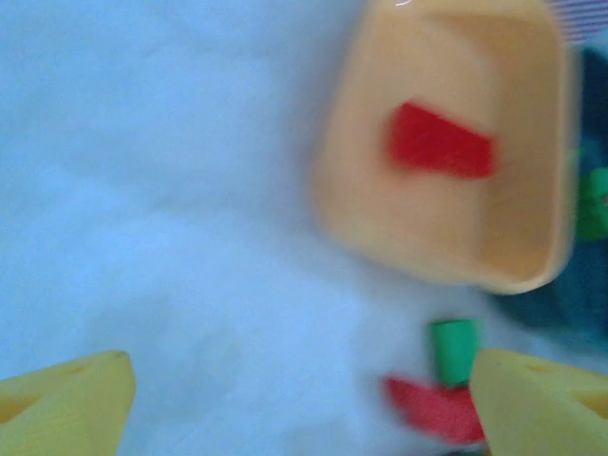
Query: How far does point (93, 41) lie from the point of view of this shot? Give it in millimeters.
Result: 213
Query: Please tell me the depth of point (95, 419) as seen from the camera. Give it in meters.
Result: 0.078
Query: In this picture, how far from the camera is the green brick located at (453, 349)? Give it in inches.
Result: 9.7
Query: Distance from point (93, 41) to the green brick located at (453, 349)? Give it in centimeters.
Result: 29.2
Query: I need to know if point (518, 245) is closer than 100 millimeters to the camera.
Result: Nope
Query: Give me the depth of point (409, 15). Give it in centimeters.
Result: 31.2
